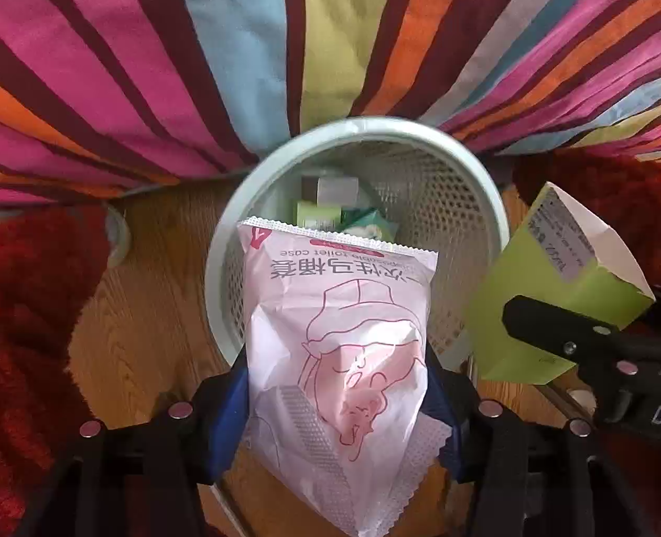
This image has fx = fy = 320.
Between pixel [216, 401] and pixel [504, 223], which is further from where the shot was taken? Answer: pixel [504, 223]
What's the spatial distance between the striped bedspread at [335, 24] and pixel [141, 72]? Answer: around 7.6 cm
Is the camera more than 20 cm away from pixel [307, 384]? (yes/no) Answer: no
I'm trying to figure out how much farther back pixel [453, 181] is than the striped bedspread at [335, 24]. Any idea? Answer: around 15.6 cm
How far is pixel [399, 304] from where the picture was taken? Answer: around 9.8 cm
